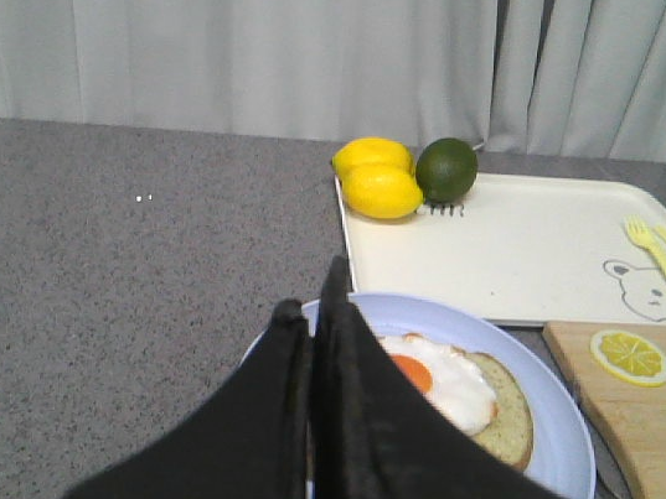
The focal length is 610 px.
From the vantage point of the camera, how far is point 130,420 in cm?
39.9

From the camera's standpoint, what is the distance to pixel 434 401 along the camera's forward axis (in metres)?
0.40

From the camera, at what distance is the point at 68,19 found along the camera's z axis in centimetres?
66.8

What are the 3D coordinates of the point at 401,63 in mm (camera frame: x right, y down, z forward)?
(85, -231, 745)

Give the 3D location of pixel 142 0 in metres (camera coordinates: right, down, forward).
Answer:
(-0.214, -0.279, 0.665)

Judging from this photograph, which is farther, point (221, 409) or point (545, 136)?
point (545, 136)

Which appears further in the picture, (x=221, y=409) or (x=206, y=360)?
(x=206, y=360)

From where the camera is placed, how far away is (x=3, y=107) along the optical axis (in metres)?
0.73

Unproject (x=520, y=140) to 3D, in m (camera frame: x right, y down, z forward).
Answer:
(0.254, -0.149, 0.825)

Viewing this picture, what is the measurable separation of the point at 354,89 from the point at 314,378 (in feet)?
2.26

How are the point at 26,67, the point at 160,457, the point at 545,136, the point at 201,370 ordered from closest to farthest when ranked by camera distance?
1. the point at 160,457
2. the point at 201,370
3. the point at 26,67
4. the point at 545,136

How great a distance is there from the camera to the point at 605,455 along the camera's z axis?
0.41 meters

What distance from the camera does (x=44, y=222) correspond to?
0.57 metres

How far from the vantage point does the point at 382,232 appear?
0.62 m

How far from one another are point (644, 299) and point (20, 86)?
713 millimetres

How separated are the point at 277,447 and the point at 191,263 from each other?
0.49 meters

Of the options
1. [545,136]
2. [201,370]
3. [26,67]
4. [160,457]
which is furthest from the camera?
[545,136]

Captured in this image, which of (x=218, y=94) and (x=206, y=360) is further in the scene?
(x=218, y=94)

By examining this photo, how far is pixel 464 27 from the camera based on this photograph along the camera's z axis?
722 mm

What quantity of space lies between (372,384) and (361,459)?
0.01 metres

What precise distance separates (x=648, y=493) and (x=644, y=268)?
11.57 inches

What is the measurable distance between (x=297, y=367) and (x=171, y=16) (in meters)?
0.68

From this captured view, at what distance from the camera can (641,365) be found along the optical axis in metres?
0.47
